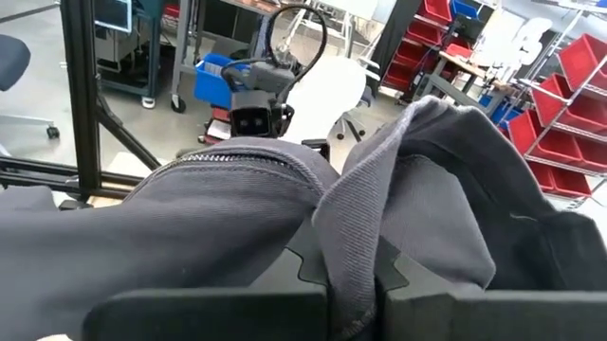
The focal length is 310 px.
**Question:** Does the dark grey garment @ (346, 270) lie farther from the camera than the point at (260, 119)? Answer yes or no.
**Answer:** No.

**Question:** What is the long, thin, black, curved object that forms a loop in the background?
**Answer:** It is a cable.

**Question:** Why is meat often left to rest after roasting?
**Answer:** Resting allows the juices to redistribute through the meat, so that less is lost when it is carved.

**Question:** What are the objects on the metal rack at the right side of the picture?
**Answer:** They are red storage bins.

**Question:** Depth check: is the point at (114, 232) in front of the point at (69, 200) from the camera's point of view? Answer yes or no.
**Answer:** Yes.

**Question:** Depth estimate for the point at (348, 300), please. Tell me briefly.
**Answer:** Depth: 64 mm.

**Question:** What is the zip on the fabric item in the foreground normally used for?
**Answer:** A zip is normally used to fasten an opening and to allow it to be undone again.

